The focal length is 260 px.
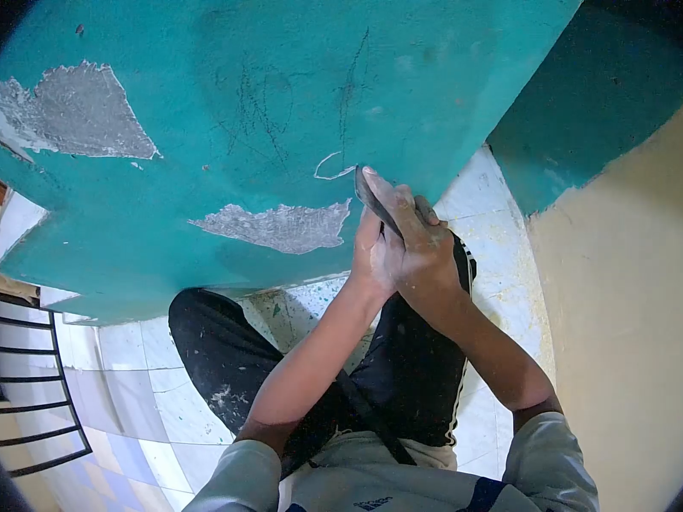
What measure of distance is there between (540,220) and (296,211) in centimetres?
92.8

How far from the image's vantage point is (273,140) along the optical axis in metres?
0.166

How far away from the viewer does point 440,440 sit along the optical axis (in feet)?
1.192

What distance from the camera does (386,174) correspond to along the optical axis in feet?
0.875

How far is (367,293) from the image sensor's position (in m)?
0.295

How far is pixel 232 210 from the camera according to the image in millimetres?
247

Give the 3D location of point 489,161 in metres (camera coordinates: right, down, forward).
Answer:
(0.619, -0.400, 0.928)

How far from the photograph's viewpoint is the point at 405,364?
0.401m

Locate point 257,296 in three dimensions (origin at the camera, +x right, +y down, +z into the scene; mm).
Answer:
(-267, 128, 804)

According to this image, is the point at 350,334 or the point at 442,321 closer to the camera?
the point at 442,321

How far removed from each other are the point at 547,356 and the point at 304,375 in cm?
99.9

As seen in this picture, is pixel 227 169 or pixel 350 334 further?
pixel 350 334

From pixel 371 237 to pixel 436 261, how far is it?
7.1 centimetres

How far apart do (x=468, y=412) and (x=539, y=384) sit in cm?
56.8

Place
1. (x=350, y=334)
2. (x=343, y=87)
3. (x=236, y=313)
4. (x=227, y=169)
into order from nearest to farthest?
(x=343, y=87) < (x=227, y=169) < (x=350, y=334) < (x=236, y=313)

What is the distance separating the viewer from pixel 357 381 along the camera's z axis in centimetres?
42.1

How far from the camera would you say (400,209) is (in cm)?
20.7

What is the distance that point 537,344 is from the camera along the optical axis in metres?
0.753

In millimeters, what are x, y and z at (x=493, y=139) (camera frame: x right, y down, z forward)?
(649, -503, 914)

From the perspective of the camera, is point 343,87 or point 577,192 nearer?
point 343,87

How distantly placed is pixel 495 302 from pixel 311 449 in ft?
2.488

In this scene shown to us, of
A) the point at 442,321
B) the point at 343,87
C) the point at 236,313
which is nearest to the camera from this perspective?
the point at 343,87

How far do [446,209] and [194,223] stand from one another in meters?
0.851
